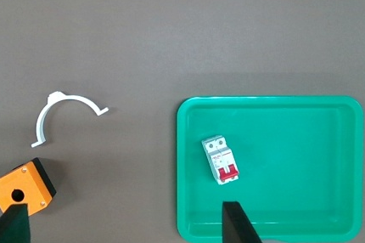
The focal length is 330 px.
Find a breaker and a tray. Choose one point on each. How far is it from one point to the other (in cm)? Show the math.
Breaker: pixel (221, 160), depth ≈ 54.0 cm
Tray: pixel (297, 180), depth ≈ 60.5 cm
Gap across the image ≈ 16.6 cm
Depth gap = 60.5 - 54.0 = 6.5 cm
Total distance = sqrt(gap across the image^2 + depth gap^2) = sqrt(16.6^2 + 6.5^2) = 17.8 cm
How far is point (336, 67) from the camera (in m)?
0.60
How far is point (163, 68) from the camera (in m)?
0.60
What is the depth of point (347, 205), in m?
0.59
